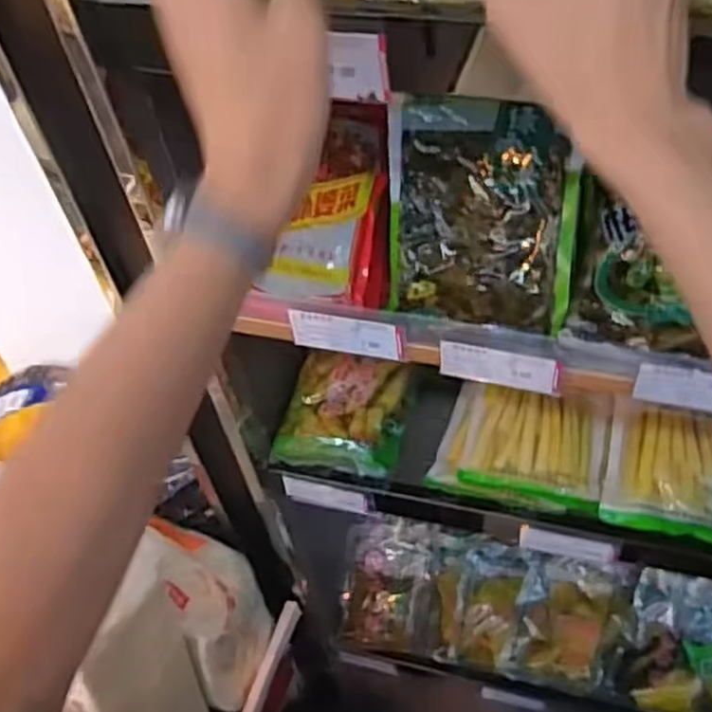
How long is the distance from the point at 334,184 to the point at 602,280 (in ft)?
0.761

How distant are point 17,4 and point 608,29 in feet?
1.174

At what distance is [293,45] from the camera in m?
0.348

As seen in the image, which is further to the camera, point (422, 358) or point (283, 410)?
point (283, 410)

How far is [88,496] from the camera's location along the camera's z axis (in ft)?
1.028

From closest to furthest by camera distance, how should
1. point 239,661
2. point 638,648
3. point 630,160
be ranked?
point 630,160
point 239,661
point 638,648

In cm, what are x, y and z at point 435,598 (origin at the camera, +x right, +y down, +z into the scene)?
(13.2, 39.3, 112.6)

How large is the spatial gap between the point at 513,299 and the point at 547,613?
2.289ft

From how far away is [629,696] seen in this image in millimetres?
997

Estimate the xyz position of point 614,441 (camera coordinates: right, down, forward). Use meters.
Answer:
(0.274, 0.092, 0.737)

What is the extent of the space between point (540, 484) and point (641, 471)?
0.101m

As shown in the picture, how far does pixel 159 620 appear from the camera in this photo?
71.2 centimetres

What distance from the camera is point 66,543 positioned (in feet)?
1.004

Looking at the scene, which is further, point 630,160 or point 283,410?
point 283,410

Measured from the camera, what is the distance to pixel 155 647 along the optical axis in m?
0.719

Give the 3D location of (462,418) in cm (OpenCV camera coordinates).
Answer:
(12.1, 7.3, 79.5)

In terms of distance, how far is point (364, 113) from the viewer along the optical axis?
644 mm

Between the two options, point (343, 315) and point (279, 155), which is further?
point (343, 315)

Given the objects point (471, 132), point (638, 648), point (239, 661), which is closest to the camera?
point (471, 132)

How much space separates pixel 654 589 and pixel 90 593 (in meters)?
0.951

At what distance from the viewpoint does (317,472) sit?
78.0 cm

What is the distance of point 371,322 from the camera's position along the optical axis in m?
0.590

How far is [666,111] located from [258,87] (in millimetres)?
180
